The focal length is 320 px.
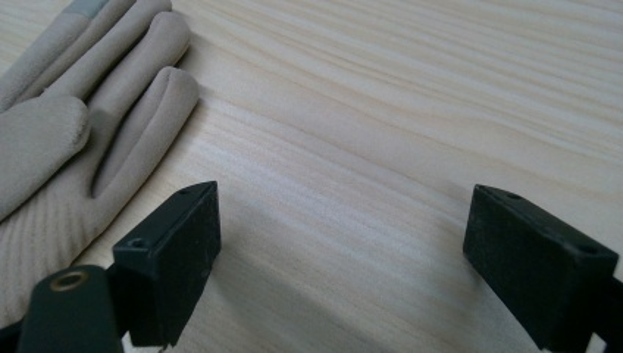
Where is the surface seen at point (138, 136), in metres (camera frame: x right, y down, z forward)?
(-0.062, -0.015, 0.115)

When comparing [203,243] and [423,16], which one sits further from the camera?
[423,16]

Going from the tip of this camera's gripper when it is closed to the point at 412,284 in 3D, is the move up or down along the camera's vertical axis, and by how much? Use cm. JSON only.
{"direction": "down", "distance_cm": 2.7}

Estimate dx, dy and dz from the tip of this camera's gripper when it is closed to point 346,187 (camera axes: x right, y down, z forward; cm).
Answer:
(0.4, -0.2, 0.2)

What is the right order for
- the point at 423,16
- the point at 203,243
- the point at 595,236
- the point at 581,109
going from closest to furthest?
the point at 203,243, the point at 595,236, the point at 581,109, the point at 423,16

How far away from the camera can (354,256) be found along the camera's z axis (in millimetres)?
104

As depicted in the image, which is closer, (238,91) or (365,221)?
(365,221)

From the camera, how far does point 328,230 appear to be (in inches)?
4.25

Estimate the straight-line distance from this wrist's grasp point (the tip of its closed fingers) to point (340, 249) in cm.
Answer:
1.9

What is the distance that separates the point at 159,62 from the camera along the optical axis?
0.414ft

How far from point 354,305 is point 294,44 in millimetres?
113

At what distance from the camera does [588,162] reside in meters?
0.12

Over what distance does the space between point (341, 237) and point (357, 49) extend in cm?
8.8

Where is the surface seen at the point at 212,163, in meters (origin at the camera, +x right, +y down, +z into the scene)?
(-0.037, -0.005, 0.119)

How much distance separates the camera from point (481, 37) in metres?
0.15

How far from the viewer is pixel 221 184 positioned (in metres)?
0.12

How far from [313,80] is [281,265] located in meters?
0.08

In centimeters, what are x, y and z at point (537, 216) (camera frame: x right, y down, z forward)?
(4.9, 0.9, 6.8)

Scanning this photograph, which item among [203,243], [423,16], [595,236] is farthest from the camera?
[423,16]

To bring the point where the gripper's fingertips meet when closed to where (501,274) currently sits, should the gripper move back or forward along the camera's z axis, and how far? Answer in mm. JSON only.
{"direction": "back", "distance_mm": 38}

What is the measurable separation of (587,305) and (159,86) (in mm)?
137

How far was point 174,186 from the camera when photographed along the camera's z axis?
115mm

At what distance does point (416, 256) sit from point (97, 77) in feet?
0.43

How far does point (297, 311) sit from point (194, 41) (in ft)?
0.41

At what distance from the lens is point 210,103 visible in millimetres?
132

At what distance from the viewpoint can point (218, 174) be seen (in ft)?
0.39

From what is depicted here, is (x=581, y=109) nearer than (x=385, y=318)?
No
